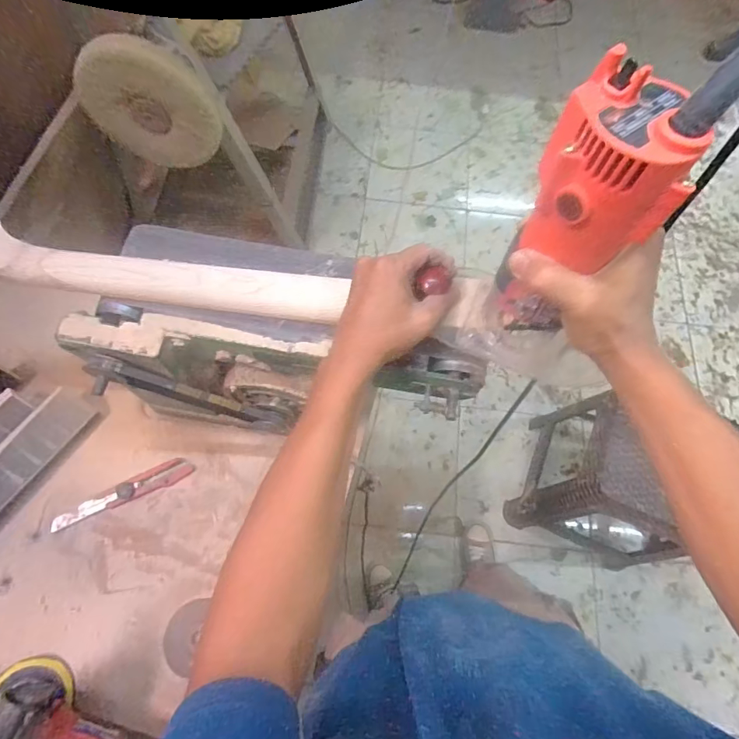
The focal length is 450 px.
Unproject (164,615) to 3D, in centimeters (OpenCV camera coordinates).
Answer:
(-26.7, 32.1, 58.4)

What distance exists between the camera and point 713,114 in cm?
20.9

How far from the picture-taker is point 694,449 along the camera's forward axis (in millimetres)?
300

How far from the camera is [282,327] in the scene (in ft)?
1.481

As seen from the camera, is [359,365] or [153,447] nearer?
[359,365]

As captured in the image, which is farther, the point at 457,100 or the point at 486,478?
the point at 457,100

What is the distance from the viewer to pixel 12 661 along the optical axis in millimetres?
570

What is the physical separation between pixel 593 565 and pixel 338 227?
1.371 metres

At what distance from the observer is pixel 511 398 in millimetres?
1414

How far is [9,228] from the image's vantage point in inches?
35.32

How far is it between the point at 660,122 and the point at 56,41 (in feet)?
3.969

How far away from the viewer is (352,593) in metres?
1.234

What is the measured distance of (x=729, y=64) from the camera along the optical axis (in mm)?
203

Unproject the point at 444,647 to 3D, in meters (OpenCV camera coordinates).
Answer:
(0.063, 0.235, 0.378)

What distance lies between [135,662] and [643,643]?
1244 mm

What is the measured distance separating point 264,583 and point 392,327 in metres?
0.215

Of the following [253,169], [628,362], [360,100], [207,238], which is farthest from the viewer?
[360,100]

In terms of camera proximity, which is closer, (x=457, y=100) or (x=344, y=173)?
(x=344, y=173)

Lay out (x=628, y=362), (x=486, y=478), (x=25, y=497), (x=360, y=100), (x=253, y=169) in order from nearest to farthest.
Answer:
(x=628, y=362) → (x=25, y=497) → (x=253, y=169) → (x=486, y=478) → (x=360, y=100)

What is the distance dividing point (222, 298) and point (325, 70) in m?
1.859

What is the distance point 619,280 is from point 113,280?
463 mm

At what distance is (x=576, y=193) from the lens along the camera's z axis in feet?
0.824

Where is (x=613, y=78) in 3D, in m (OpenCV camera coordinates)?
(0.127, -0.151, 0.233)
